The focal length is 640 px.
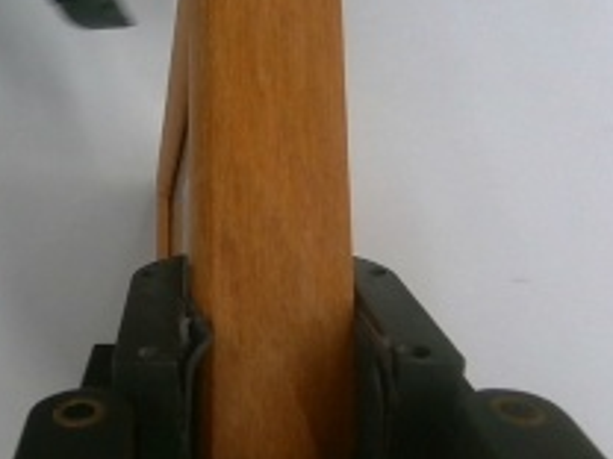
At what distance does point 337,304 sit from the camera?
0.088 metres

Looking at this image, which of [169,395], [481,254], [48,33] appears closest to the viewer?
[169,395]

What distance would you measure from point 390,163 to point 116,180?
12.6cm

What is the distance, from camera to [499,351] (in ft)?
1.030

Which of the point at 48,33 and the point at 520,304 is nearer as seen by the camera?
the point at 48,33

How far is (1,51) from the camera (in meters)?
0.247

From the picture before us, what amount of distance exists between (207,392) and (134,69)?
215 millimetres

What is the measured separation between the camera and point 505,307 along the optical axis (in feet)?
1.048

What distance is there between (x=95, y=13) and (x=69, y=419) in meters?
0.164

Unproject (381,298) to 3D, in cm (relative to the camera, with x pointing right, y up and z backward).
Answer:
(1.0, -1.0, -9.4)

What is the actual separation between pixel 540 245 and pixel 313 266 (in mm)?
269

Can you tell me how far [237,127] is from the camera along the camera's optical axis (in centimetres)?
8.7

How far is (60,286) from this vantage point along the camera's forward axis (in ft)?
0.792

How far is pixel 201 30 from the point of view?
89 mm

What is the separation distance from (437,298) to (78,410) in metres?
0.251

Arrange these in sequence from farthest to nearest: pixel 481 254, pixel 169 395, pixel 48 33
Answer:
pixel 481 254 → pixel 48 33 → pixel 169 395

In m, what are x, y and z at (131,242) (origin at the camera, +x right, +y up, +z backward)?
(-0.072, -0.005, -0.255)

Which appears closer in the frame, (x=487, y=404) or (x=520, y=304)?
(x=487, y=404)

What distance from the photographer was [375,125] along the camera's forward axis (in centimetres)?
30.8

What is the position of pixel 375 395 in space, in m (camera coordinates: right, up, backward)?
(0.008, -0.021, -0.081)

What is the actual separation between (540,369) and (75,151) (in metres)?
0.237

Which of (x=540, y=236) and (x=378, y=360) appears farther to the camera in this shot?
(x=540, y=236)

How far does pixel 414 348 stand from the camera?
8.1 centimetres
